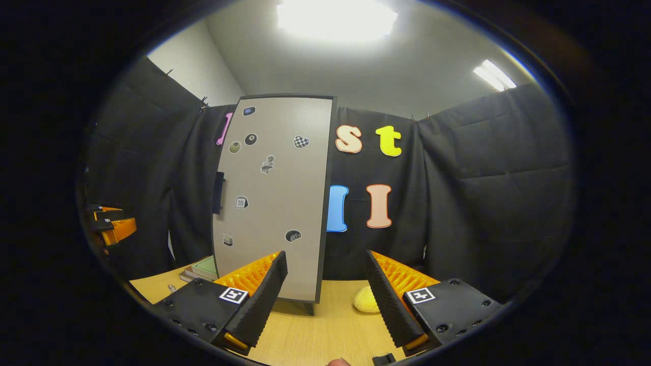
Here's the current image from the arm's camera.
range the spot at (464, 220) to the cabinet located at (274, 203)	0.937 meters
farther target (the cabinet located at (274, 203), the spot at (414, 263))	The spot at (414, 263)
the spot at (399, 239) depth from viewpoint	0.935 meters
